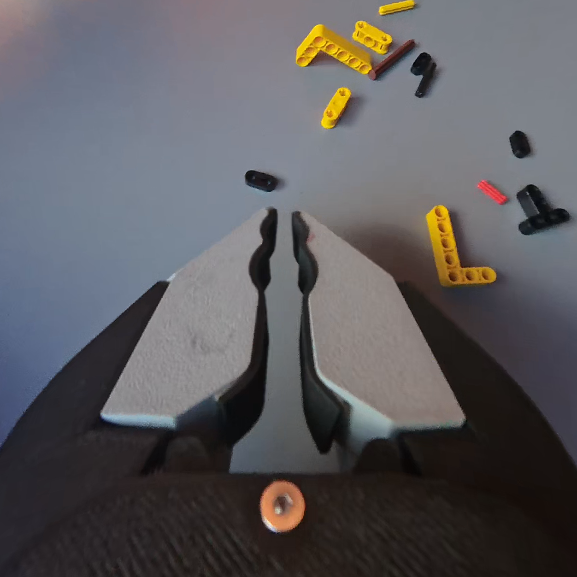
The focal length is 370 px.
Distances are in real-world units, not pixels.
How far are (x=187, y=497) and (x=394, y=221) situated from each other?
0.518ft

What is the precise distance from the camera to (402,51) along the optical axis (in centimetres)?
20.3

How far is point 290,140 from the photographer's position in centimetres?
18.8

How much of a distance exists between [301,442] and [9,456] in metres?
0.112

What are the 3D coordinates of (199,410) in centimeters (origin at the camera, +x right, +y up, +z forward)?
(-1.6, -2.1, 6.9)

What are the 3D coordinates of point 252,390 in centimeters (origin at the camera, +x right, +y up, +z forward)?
(-0.7, -1.9, 7.4)

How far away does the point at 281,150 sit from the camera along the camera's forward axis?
0.611 ft

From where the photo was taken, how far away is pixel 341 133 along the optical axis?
19.1 cm

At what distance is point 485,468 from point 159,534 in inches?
1.90

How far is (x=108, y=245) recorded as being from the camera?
16.8 centimetres

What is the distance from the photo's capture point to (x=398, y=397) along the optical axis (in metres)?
0.071

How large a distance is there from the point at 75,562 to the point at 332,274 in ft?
0.236

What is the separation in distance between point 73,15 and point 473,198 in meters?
0.244

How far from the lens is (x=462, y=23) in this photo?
217 mm

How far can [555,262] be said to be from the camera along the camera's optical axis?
185 millimetres

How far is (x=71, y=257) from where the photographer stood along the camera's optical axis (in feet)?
0.540

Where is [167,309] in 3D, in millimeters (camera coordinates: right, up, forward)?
(-28, -4, 88)
